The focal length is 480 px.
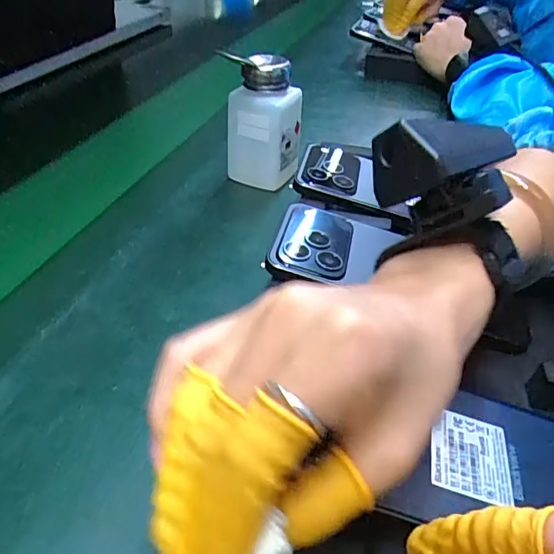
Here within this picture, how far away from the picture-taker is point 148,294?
0.324 metres

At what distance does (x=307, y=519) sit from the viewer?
136 millimetres

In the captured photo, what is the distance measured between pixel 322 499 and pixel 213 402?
0.138 ft

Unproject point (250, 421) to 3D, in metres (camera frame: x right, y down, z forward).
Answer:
(-0.007, 0.036, 0.121)

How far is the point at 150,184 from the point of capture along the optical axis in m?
0.446

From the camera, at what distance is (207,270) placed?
1.150 feet

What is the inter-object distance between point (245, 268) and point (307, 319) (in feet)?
0.726

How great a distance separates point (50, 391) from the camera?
0.260m

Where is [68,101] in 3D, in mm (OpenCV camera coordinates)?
(-332, -279, 768)

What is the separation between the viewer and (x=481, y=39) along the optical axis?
2.029 feet

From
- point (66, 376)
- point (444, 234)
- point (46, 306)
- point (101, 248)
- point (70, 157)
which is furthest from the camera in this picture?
point (70, 157)

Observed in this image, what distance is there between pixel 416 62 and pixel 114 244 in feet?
1.781

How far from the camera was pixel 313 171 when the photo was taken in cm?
37.7

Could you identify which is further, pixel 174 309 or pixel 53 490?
pixel 174 309

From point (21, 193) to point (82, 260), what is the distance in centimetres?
51.2

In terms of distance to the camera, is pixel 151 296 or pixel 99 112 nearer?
pixel 151 296

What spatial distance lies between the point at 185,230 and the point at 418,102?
0.425m

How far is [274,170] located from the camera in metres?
0.429

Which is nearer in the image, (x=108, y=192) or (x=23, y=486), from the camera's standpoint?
(x=23, y=486)

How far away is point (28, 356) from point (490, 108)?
1.638 feet

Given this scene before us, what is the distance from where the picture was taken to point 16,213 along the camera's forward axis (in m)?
0.775

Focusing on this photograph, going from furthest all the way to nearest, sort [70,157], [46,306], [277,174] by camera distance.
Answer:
[70,157] > [277,174] > [46,306]

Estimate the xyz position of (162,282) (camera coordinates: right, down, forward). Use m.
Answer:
(-0.079, 0.004, 0.336)
